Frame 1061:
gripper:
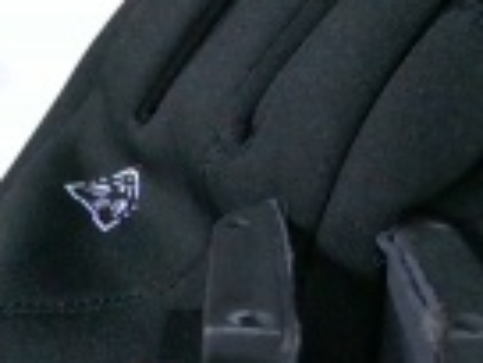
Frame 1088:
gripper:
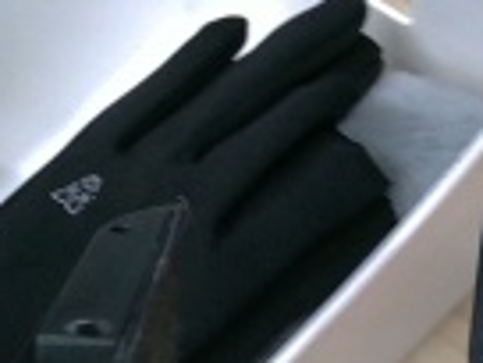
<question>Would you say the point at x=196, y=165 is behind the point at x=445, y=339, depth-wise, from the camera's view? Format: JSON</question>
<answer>{"result": false}</answer>
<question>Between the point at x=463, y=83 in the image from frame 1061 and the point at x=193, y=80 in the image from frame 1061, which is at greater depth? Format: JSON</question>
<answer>{"result": "point at x=193, y=80 in the image from frame 1061"}</answer>
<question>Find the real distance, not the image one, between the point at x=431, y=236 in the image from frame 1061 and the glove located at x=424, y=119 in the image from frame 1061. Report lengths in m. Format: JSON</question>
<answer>{"result_m": 0.014}</answer>
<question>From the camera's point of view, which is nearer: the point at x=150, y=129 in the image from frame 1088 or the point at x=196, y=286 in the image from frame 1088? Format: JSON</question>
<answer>{"result": "point at x=196, y=286 in the image from frame 1088"}</answer>
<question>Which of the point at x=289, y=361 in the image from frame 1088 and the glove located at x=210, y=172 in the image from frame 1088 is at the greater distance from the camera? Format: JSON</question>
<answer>{"result": "glove located at x=210, y=172 in the image from frame 1088"}</answer>
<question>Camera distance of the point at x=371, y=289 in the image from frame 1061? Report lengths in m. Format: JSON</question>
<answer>{"result_m": 0.096}</answer>
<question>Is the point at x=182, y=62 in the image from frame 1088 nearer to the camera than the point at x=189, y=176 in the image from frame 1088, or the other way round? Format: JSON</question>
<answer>{"result": "point at x=189, y=176 in the image from frame 1088"}</answer>
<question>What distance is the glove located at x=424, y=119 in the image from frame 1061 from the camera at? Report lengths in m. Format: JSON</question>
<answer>{"result_m": 0.092}</answer>
